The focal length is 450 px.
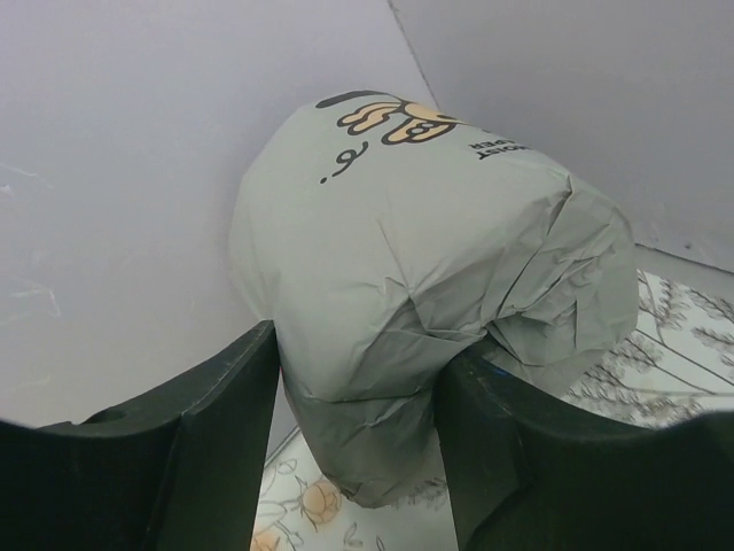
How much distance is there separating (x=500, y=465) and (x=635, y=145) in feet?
0.442

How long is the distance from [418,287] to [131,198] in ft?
0.417

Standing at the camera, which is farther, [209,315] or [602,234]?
[209,315]

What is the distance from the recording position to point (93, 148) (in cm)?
15.6

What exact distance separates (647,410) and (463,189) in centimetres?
10.2

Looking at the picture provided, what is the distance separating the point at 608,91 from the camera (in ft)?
0.491

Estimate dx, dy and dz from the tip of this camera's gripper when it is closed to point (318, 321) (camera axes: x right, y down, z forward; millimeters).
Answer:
(-8, -8, -44)

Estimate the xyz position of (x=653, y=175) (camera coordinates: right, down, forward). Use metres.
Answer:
(0.106, -0.038, 0.160)

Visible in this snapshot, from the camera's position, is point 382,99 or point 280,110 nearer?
point 382,99

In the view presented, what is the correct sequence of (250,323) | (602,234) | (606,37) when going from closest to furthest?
(602,234)
(606,37)
(250,323)

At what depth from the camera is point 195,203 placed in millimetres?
183

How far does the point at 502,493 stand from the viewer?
75 millimetres

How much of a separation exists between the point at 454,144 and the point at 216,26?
0.355 feet

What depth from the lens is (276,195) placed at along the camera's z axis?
0.141 metres

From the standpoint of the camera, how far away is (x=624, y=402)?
0.148 metres

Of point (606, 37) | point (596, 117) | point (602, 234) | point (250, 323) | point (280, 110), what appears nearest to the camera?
point (602, 234)

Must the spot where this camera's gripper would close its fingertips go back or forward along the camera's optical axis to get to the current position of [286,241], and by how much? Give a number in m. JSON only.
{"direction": "back", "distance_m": 0.024}

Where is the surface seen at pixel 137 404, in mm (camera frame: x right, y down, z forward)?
(-40, 22, 80)

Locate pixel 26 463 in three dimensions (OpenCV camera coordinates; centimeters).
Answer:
(-3.1, 1.7, 4.1)

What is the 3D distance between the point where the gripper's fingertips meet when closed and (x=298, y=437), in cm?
8.2

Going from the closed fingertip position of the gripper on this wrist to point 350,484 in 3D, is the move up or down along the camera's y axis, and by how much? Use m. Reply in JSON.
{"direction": "down", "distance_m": 0.038}

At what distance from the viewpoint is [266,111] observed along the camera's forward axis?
0.610 ft

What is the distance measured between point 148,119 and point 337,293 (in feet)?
0.363

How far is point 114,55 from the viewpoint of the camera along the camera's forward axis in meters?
0.150

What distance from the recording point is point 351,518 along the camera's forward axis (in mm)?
170

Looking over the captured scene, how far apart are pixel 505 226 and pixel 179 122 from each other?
0.435 feet
